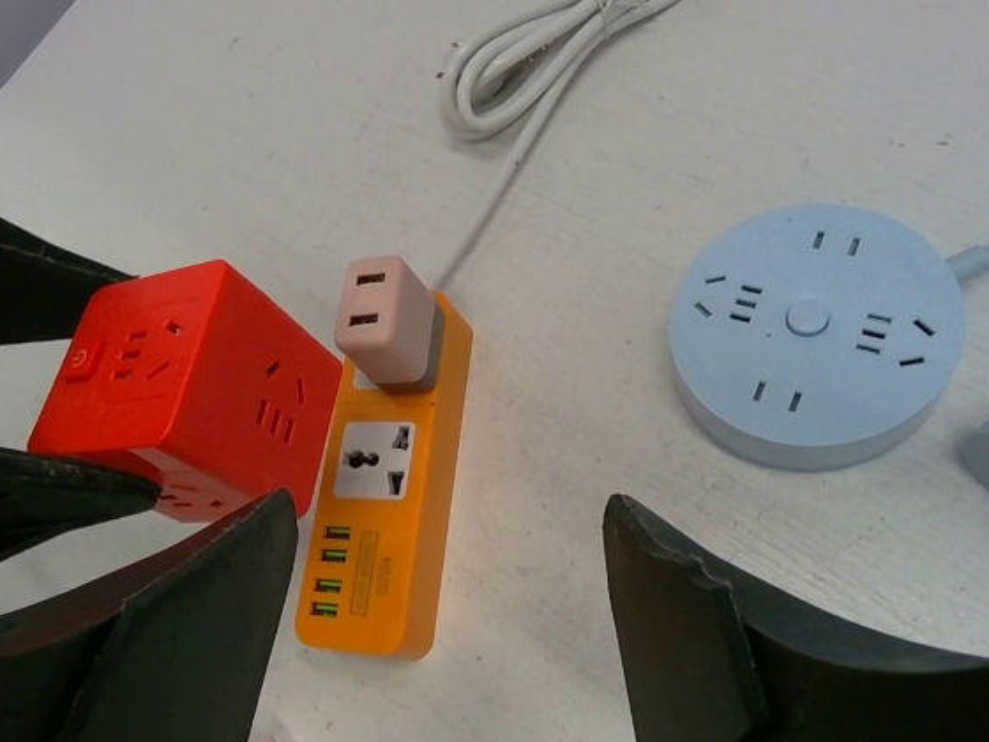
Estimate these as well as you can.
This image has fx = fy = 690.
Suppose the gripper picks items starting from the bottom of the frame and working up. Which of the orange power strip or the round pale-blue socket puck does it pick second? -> the round pale-blue socket puck
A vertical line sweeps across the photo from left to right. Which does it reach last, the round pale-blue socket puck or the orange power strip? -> the round pale-blue socket puck
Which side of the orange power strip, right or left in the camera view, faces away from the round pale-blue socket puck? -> left
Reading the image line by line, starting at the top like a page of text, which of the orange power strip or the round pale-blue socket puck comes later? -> the orange power strip
